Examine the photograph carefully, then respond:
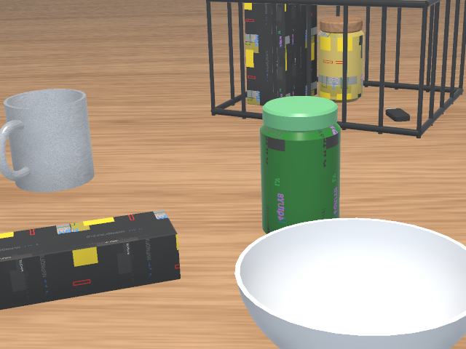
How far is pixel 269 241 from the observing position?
1.651ft

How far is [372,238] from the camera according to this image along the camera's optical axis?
1.712 ft

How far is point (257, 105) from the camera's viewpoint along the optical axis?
1.04 m

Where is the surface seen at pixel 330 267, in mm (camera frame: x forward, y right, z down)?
(521, 69, 65)

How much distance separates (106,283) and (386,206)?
275 millimetres

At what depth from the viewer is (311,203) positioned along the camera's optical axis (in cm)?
59.2

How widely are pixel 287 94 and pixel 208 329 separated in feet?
1.84

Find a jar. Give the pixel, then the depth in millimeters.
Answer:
(299, 161), 580 millimeters

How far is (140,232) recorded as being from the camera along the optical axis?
1.821 ft

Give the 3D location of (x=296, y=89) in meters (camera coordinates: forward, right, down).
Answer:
(1.028, 0.088, -0.117)

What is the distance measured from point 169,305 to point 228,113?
1.592ft

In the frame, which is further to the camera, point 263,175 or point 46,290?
point 263,175

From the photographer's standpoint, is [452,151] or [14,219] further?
[452,151]

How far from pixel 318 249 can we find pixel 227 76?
72.6 cm

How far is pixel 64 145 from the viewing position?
0.74 m

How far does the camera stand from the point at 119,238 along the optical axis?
1.794ft

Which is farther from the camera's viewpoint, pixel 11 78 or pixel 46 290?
pixel 11 78

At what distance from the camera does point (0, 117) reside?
3.369 ft
